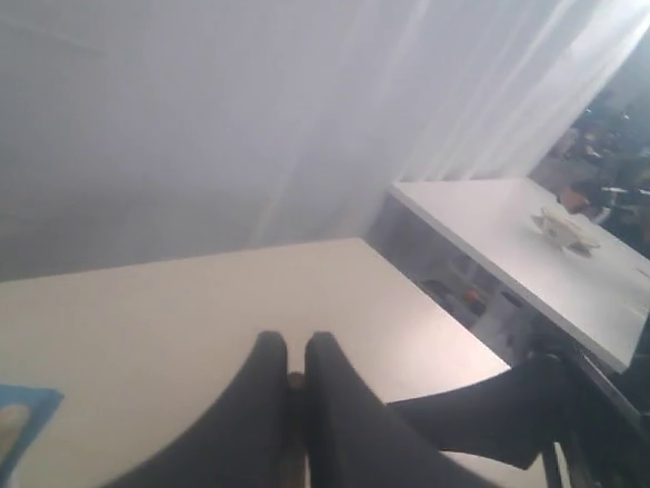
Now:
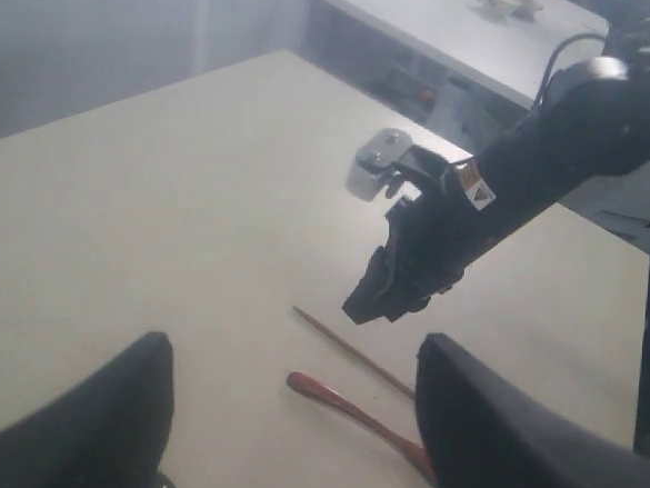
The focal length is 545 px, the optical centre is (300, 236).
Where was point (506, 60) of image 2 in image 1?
[560, 289]
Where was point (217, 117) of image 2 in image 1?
[288, 287]
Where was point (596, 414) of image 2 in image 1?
out of view
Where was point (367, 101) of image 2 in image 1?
[425, 301]
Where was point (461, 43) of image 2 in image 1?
[519, 264]
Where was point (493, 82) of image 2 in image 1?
[547, 308]
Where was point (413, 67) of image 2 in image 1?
[469, 274]
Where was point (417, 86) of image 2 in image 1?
[470, 292]
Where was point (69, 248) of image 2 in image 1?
[136, 385]
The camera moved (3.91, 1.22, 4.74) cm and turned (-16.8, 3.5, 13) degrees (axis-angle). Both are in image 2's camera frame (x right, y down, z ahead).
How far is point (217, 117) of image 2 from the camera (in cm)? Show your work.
Same point in image 1: (288, 287)
Lens distortion: small
Without the rotation = (288, 287) rotated by (16.8, -3.5, -13) degrees = (248, 132)
Disparity in x = 248 - 217 = 31 px
Pixels from centre = 248 - 300 = -52 px
Depth = (focal length * move right - pixels from centre * move ahead) / disparity = (545 * 3.91 - (-52) * 4.74) / 31 = (2130.95 - (-246.48)) / 31 = 2377.43 / 31 = 76.7 cm
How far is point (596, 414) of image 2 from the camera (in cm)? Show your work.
Same point in image 1: out of view, so can't triangulate
Estimated depth ~ 56.4 cm
